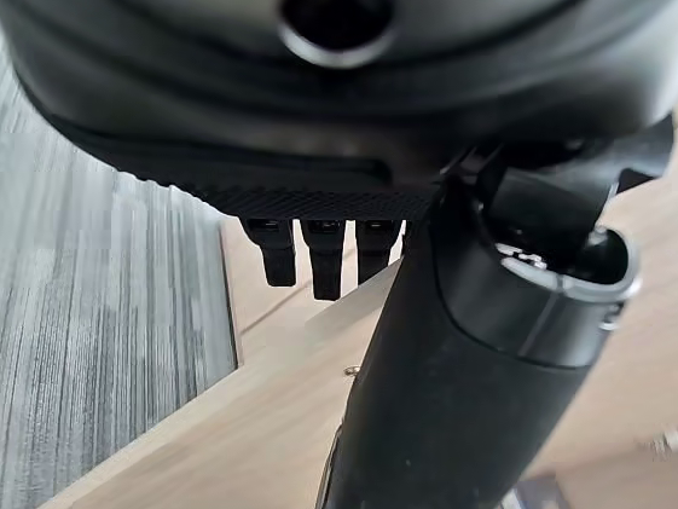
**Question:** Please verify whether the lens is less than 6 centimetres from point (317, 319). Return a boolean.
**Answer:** false

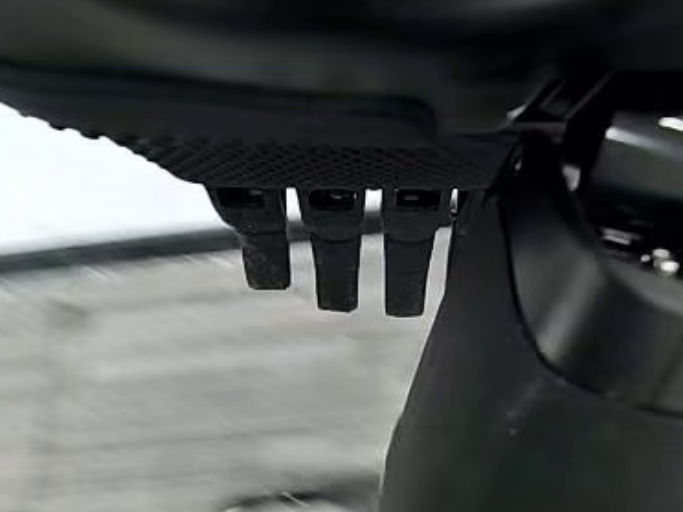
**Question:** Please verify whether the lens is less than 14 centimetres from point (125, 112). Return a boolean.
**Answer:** true

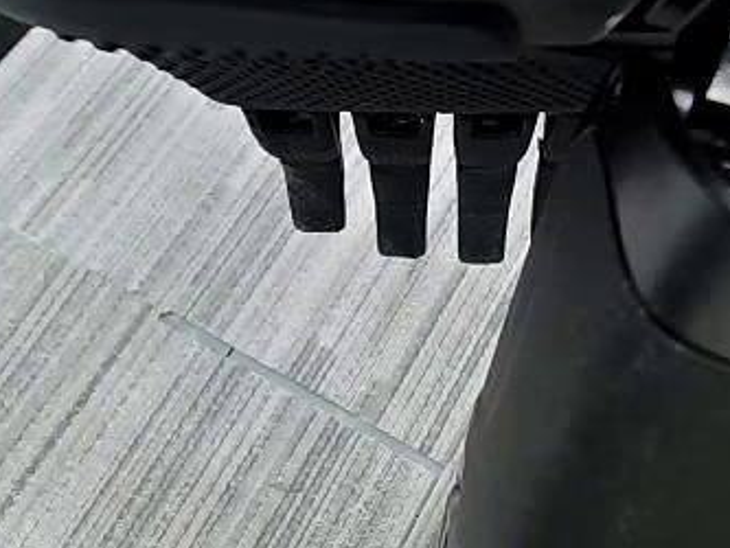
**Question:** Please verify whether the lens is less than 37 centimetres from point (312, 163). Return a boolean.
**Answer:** true

